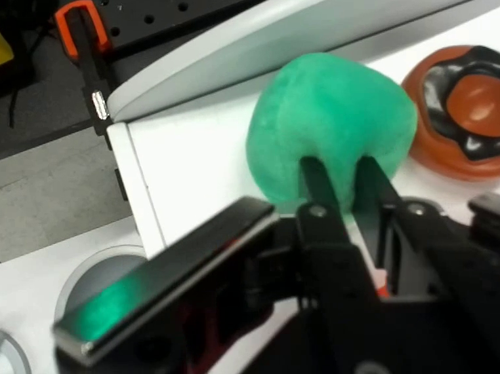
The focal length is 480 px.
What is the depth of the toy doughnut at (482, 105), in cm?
20.1
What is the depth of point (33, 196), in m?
1.060
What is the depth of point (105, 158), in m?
1.074
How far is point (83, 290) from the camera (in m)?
0.579
